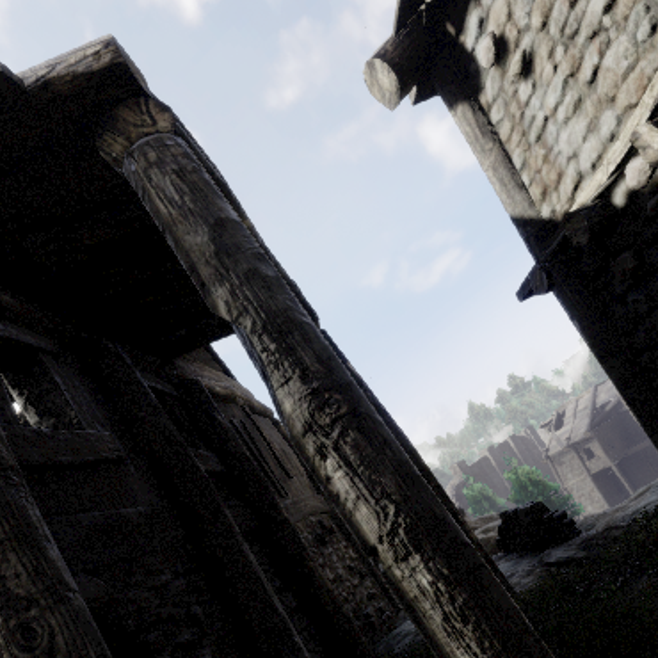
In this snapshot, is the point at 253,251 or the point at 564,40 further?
the point at 564,40

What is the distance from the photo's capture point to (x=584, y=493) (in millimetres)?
44195

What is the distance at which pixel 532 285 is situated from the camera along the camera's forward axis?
6.01 meters

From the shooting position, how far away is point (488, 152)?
626 centimetres

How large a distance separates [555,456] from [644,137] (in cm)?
4681

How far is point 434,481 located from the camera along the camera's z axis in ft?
23.3

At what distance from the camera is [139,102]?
13.3 feet

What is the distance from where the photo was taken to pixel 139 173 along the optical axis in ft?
11.9

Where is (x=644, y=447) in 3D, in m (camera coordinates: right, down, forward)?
(25.08, 9.46, 42.59)

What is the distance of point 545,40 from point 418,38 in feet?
5.86

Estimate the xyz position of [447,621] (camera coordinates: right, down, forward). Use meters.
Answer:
(0.54, 1.32, 2.40)

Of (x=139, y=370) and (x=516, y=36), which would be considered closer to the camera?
(x=516, y=36)

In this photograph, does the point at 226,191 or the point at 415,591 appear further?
the point at 226,191

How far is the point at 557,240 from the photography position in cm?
557

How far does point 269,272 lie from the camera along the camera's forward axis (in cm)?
327

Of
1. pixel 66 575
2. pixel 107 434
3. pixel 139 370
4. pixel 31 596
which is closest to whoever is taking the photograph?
pixel 31 596

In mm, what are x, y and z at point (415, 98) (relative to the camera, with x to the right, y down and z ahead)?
(1120, -2838, 7428)

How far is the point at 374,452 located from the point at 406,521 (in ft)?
1.19

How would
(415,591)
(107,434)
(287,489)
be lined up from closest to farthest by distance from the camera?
(415,591), (107,434), (287,489)

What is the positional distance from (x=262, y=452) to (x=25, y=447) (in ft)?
19.9

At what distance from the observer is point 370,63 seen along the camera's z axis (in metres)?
6.53

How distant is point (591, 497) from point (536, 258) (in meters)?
44.7

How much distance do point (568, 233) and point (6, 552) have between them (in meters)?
4.82
